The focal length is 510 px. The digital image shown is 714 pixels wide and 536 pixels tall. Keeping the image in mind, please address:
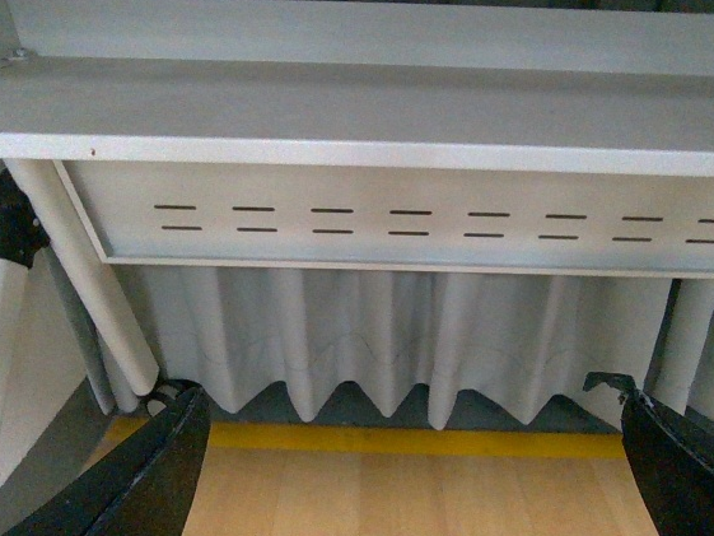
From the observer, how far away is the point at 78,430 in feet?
2.334

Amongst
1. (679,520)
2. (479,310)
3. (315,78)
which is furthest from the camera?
(479,310)

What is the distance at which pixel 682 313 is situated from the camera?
702mm

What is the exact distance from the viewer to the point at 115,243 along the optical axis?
58.4 cm

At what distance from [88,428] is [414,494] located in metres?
0.487

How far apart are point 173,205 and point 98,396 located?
1.272ft

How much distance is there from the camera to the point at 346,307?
75.8 cm

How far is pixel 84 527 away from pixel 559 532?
2.490 ft

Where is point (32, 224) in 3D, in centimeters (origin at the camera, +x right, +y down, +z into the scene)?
(-34.5, -4.6, 53.9)

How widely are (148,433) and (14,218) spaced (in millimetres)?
538

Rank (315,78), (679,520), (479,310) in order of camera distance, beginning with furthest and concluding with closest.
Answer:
(479,310) > (315,78) > (679,520)

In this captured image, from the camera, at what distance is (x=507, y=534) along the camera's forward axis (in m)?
0.674

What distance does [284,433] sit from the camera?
0.817 m

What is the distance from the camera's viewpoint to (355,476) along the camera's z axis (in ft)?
2.465

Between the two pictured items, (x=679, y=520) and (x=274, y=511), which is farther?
(x=274, y=511)

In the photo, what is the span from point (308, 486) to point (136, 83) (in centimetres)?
57.1

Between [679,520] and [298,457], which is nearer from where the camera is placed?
[679,520]

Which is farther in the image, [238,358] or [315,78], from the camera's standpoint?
[238,358]

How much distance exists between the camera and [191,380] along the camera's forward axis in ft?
2.708

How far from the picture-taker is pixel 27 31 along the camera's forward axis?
0.564m

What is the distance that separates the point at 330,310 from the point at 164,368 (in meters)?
0.298

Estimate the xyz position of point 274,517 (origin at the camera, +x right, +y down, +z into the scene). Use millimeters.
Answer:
(-114, 345, 688)

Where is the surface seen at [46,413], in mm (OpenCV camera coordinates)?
(-398, 186, 641)
